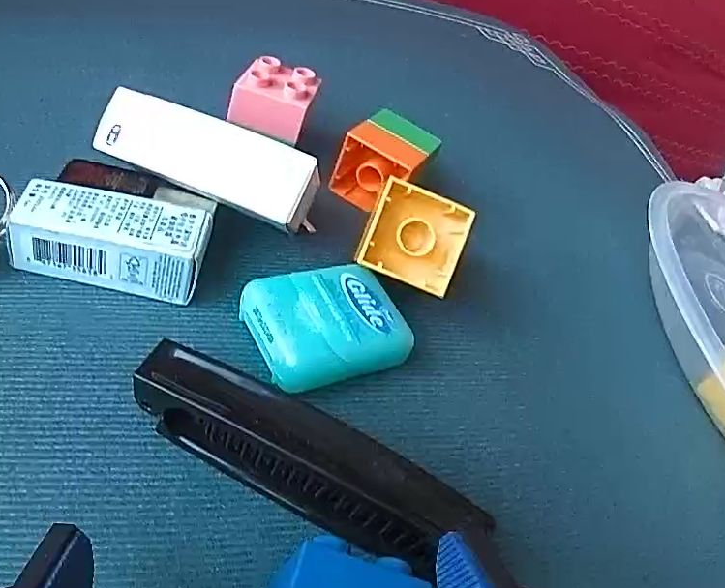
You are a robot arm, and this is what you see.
Give the depth of the black comb at (300, 454) relative to the camera. Report lengths in millimeters.
Its depth is about 139 mm.

Give the depth of the printed carton at (111, 241) relative to the camera. Report lengths in millimeters.
Its depth is about 171 mm.

Give the depth of the orange-green brick at (384, 156) relative to the camera. Report lengths in millimeters.
Its depth is about 251 mm.

Give the depth of the pink brick at (276, 98) relative to the camera. Report lengths in millimeters.
Its depth is about 235 mm.

Give the depth of the yellow brick at (416, 236) relative to the camera. Report lengths in millimeters.
Its depth is about 202 mm.

